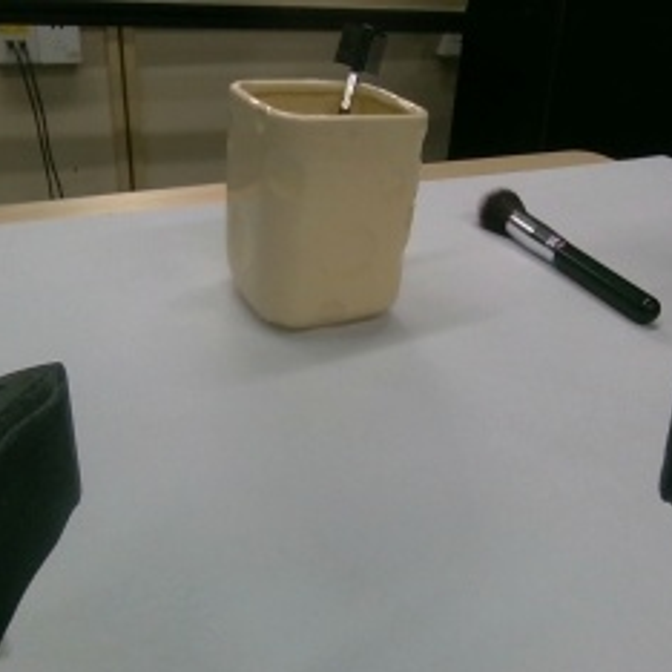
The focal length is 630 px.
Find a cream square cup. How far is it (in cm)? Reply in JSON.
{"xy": [323, 165], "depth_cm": 27.2}
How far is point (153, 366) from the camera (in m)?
0.290
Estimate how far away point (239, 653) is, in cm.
17.6
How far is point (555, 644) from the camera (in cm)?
18.5
